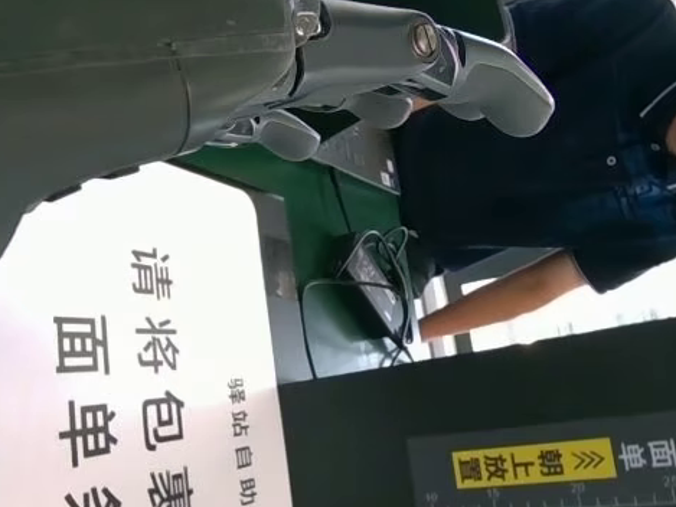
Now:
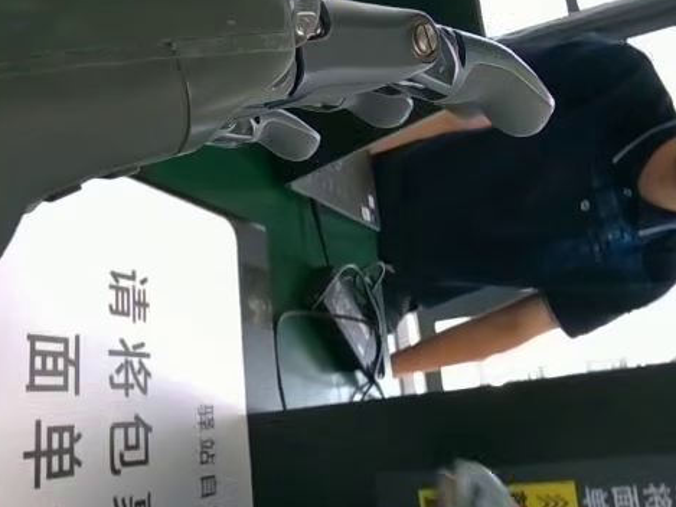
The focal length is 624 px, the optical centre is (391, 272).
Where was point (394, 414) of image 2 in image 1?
[423, 378]
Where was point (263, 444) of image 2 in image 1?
[295, 413]
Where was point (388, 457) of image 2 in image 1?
[420, 421]
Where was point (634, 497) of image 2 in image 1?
[672, 451]
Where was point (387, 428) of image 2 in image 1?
[417, 392]
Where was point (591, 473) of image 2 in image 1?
[626, 428]
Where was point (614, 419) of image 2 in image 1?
[648, 373]
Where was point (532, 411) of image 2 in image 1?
[563, 368]
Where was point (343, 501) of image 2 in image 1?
[377, 467]
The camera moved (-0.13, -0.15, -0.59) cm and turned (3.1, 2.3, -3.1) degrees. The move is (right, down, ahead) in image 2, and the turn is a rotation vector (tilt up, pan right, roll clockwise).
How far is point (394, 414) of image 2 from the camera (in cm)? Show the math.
In image 1: (423, 378)
Lens distortion: small
Corrected for the turn = (423, 378) rotated by (-3.1, -2.3, 3.1) degrees = (391, 414)
Parallax in x = 391 - 394 = -3 px, too small to triangulate
Depth ≈ 40.2 cm
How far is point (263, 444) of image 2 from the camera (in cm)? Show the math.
In image 1: (295, 413)
Lens distortion: small
Corrected for the turn = (295, 413) rotated by (-3.1, -2.3, 3.1) degrees = (259, 444)
Parallax in x = 259 - 263 = -4 px, too small to triangulate
Depth ≈ 43.4 cm
